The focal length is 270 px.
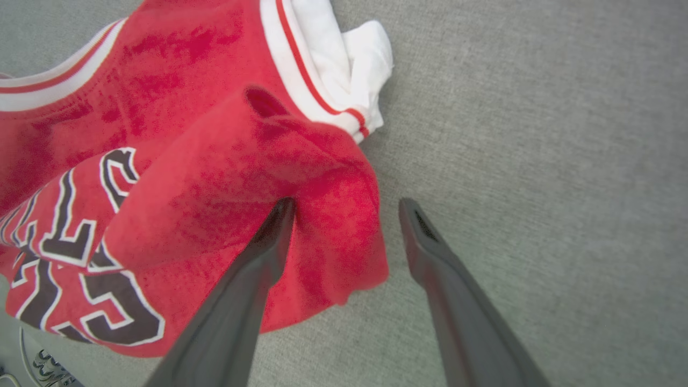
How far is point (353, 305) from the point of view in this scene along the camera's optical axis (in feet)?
0.425

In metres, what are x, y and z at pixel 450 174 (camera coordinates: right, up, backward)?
(0.053, 0.008, -0.128)

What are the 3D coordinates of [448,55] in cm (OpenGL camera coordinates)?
(5.7, 7.2, -13.8)

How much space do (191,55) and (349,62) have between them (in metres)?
0.088

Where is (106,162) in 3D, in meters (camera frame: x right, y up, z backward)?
(-0.110, 0.013, -0.118)

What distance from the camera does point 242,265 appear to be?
7.4cm

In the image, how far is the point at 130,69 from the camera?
0.142 meters

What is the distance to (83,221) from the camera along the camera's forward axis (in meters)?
0.117

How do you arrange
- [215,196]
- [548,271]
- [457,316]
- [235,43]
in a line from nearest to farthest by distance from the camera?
[457,316] < [215,196] < [548,271] < [235,43]

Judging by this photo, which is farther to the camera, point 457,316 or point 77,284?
point 77,284

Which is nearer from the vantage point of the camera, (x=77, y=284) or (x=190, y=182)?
(x=190, y=182)

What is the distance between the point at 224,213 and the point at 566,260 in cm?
14.9

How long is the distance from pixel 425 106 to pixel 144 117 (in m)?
0.158

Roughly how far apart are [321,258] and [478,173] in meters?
0.085

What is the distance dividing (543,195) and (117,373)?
0.270 metres

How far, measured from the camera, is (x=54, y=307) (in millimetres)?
128

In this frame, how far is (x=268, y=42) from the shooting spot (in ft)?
0.419

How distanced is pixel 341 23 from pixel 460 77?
2.98 inches

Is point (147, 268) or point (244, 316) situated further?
point (147, 268)

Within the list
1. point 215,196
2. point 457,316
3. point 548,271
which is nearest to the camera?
point 457,316

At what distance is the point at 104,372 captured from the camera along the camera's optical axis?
161 mm

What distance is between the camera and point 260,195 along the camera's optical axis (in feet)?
0.315

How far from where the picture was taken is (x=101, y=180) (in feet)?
0.388
